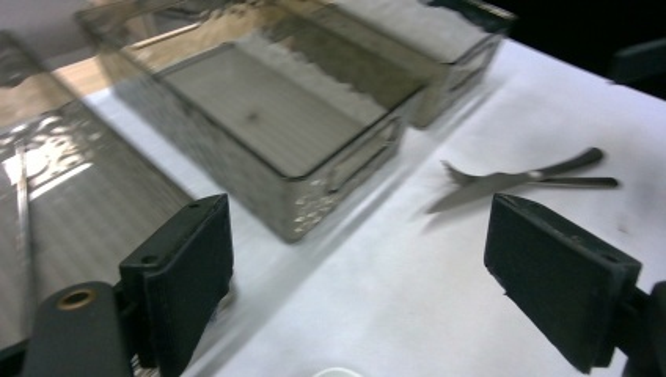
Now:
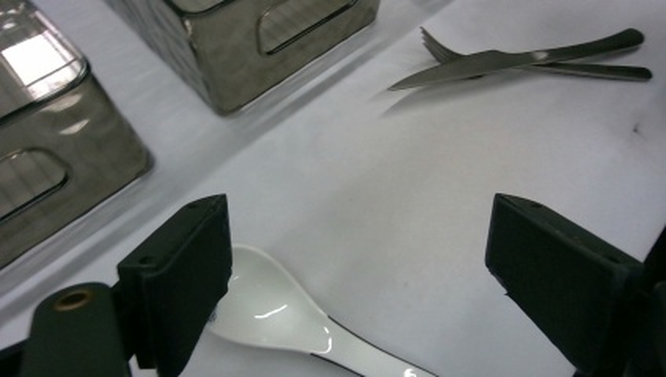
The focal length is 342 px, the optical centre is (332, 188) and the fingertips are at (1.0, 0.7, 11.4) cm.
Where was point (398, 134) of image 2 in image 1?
[437, 248]
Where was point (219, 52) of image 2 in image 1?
[303, 200]
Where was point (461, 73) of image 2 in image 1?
[480, 194]
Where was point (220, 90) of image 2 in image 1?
[295, 226]
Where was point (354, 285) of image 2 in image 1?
out of view
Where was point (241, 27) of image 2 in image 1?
[321, 180]
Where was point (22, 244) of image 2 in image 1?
out of view
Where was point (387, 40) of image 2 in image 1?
[411, 167]
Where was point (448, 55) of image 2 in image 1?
[466, 179]
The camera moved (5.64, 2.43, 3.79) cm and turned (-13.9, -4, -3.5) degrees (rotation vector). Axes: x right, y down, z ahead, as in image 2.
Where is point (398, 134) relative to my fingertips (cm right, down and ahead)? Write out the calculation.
Match in image 1: (437, 248)
Lens distortion: small
Corrected for the turn = (437, 248) rotated by (13.9, 4, 3.5) degrees = (461, 172)
Disparity in x = 461 - 398 = 63 px
Pixels from centre = 461 - 332 = 129 px
Depth = (focal length × move right - pixels from centre × move ahead) / disparity = (342 × 5.64 - 129 × 3.79) / 63 = (1928.88 - 488.91) / 63 = 1439.97 / 63 = 22.9 cm
Right of the camera = (x - centre x) × depth / focal length = (398 - 332) × 22.9 / 342 = 4.4 cm
Down from the camera = (y - centre y) × depth / focal length = (134 - 188) × 22.9 / 342 = -3.6 cm
Offset = (right, down, depth) - fingertips = (4.4, -3.6, 22.9) - (1.0, 0.7, 11.4) = (3.4, -4.3, 11.5) cm
Is that point where the fingertips would close? no
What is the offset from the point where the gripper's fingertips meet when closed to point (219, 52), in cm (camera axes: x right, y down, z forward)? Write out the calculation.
Match in image 1: (303, 200)
Lens distortion: small
Corrected for the turn = (303, 200) rotated by (13.9, 4, 3.5) degrees = (329, 115)
Disparity in x = 329 - 219 = 110 px
Pixels from centre = 329 - 332 = -3 px
Depth = (focal length × move right - pixels from centre × move ahead) / disparity = (342 × 5.64 - (-3) × 3.79) / 110 = (1928.88 - (-11.37)) / 110 = 1940.25 / 110 = 17.6 cm
Right of the camera = (x - centre x) × depth / focal length = (219 - 332) × 17.6 / 342 = -5.8 cm
Down from the camera = (y - centre y) × depth / focal length = (52 - 188) × 17.6 / 342 = -7.0 cm
Offset = (right, down, depth) - fingertips = (-5.8, -7.0, 17.6) - (1.0, 0.7, 11.4) = (-6.8, -7.7, 6.2) cm
Is that point where the fingertips would close? no
